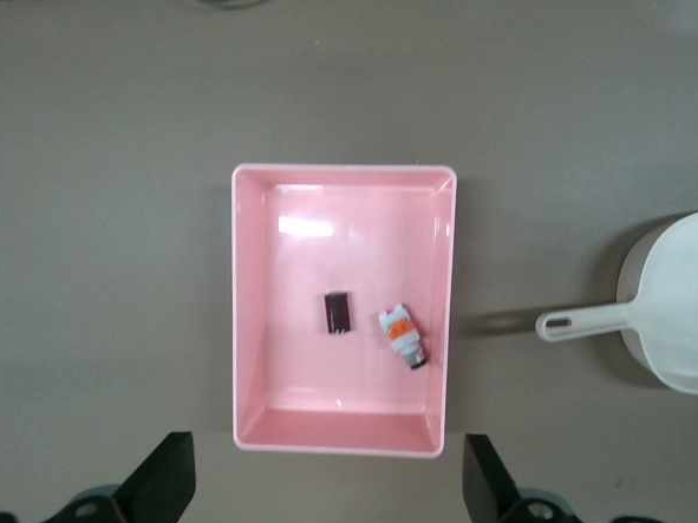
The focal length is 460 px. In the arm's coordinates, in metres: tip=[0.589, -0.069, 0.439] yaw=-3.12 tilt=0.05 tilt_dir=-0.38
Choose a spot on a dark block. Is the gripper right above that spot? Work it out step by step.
Dark block: pixel (340, 314)
Going straight down, the gripper lands at: (365, 312)
Error right in the image ≈ -0.032 m
Error up in the image ≈ 0.000 m
Image right, in the arm's axes = (cos(yaw), sin(yaw)) = (cos(-3.12), sin(-3.12)) = (-1.000, -0.022)
Image up, in the arm's axes = (-sin(yaw), cos(yaw)) = (0.022, -1.000)
Move = error right · image right + error up · image up = -0.032 · (-1.000, -0.022) + 0.000 · (0.022, -1.000) = (0.032, 0.001) m
New position = tip + move = (0.589, -0.069) + (0.032, 0.001) = (0.621, -0.068) m
Distance to move = √(0.032² + 0.001²) = 0.032 m
Lined up (within 0.02 m)? 0.032 ≥ 0.02, so no
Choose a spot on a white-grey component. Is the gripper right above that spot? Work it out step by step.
White-grey component: pixel (403, 335)
Going straight down, the gripper lands at: (365, 312)
Error right in the image ≈ 0.047 m
Error up in the image ≈ -0.028 m
Image right, in the arm's axes = (cos(yaw), sin(yaw)) = (cos(-3.12), sin(-3.12)) = (-1.000, -0.022)
Image up, in the arm's axes = (-sin(yaw), cos(yaw)) = (0.022, -1.000)
Move = error right · image right + error up · image up = 0.047 · (-1.000, -0.022) + (-0.028) · (0.022, -1.000) = (-0.048, 0.027) m
New position = tip + move = (0.589, -0.069) + (-0.048, 0.027) = (0.541, -0.042) m
Distance to move = √((-0.048)² + 0.027²) = 0.055 m
Lined up (within 0.02 m)? 0.055 ≥ 0.02, so no
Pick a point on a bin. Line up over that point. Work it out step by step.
Bin: pixel (344, 172)
Going straight down, the gripper lands at: (365, 312)
Error right in the image ≈ -0.018 m
Error up in the image ≈ 0.165 m
Image right, in the arm's axes = (cos(yaw), sin(yaw)) = (cos(-3.12), sin(-3.12)) = (-1.000, -0.022)
Image up, in the arm's axes = (-sin(yaw), cos(yaw)) = (0.022, -1.000)
Move = error right · image right + error up · image up = -0.018 · (-1.000, -0.022) + 0.165 · (0.022, -1.000) = (0.022, -0.165) m
New position = tip + move = (0.589, -0.069) + (0.022, -0.165) = (0.611, -0.234) m
Distance to move = √(0.022² + (-0.165)²) = 0.166 m
Lined up before the move (within 0.02 m)? 0.166 ≥ 0.02, so no
